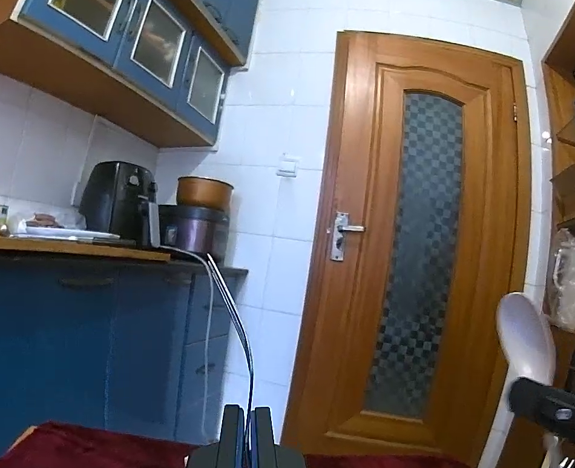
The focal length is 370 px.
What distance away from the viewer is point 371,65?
4.737 feet

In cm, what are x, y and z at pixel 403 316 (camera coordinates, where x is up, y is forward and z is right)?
(-28.6, 131.1, 43.1)

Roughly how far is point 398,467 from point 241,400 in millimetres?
1193

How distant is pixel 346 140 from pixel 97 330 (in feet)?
3.58

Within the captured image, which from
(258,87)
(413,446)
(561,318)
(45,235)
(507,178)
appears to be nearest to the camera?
(45,235)

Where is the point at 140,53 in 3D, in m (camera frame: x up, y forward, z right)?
(0.600, 1.034, -0.439)

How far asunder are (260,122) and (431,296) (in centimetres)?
99.5

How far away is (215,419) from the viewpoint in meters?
1.40

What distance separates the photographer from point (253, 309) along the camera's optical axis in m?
1.50

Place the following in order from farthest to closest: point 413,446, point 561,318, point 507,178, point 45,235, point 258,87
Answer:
point 258,87 > point 507,178 > point 413,446 > point 561,318 > point 45,235

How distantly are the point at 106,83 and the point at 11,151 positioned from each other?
35.6cm

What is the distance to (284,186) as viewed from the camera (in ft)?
5.02

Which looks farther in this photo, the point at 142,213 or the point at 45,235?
the point at 142,213

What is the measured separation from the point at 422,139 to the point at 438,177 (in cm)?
16.0

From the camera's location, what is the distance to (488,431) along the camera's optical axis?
117.9 centimetres

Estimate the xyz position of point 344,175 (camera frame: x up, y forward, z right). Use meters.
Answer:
(0.223, 1.389, 0.214)

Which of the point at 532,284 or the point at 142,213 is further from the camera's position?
the point at 532,284

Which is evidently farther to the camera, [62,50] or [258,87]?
[258,87]

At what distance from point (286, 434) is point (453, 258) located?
948 millimetres

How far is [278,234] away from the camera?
1510 millimetres

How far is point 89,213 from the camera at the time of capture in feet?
3.43

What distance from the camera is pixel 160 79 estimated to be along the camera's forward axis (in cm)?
115.4

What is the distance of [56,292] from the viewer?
0.60 metres
